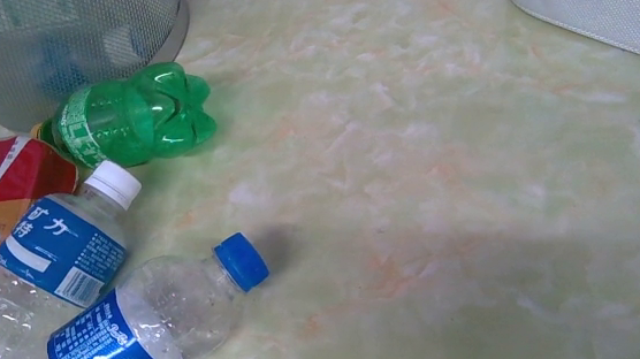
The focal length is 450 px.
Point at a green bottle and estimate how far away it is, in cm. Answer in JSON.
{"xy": [129, 120], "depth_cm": 29.2}
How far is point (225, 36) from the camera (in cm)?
38.9
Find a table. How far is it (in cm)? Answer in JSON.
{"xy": [423, 196], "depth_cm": 25.6}
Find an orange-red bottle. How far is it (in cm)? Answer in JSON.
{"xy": [1, 200], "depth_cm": 30.0}
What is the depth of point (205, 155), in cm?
32.9
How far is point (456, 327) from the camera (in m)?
0.218
